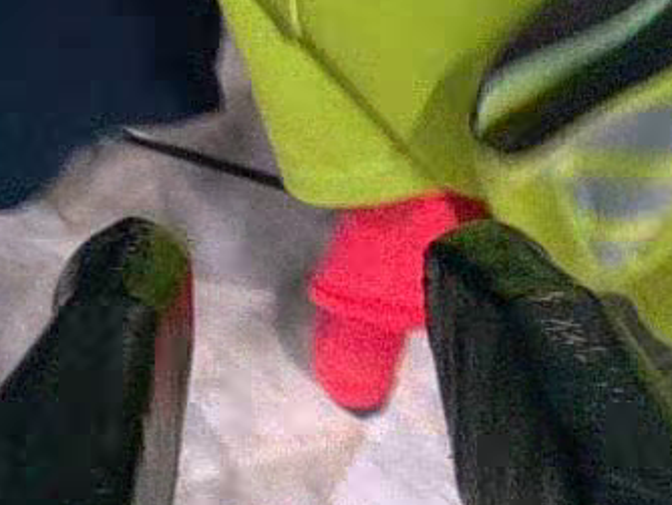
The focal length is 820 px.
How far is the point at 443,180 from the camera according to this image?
327mm

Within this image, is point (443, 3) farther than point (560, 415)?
Yes

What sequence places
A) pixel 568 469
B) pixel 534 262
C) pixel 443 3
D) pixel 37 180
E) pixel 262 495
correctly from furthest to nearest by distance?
pixel 262 495, pixel 37 180, pixel 443 3, pixel 534 262, pixel 568 469

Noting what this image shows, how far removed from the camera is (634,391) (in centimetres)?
6.6

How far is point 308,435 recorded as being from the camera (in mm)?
866

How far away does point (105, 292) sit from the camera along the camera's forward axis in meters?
0.07

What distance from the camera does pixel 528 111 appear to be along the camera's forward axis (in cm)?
26.0

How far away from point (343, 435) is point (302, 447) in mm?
46

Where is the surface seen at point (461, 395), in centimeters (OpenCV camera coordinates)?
(1.4, 1.6, 9.2)

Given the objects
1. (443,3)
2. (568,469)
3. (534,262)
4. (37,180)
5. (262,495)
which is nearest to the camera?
(568,469)

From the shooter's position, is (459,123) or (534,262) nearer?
(534,262)

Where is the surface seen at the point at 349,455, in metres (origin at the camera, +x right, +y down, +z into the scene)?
(0.011, 0.211, 0.861)

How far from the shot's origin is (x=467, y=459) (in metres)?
0.09

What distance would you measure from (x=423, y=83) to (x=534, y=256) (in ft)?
0.66

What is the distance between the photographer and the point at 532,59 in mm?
243

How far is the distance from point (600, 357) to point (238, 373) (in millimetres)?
843

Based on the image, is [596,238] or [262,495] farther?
[262,495]

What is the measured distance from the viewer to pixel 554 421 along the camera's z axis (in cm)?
6.5

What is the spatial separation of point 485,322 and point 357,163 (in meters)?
0.25

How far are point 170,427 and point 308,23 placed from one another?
20.3cm

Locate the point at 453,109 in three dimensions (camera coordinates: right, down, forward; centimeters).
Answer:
(4.1, -5.1, 28.9)

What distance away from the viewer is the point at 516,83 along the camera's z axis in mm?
252

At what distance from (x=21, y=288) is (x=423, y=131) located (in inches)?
28.62
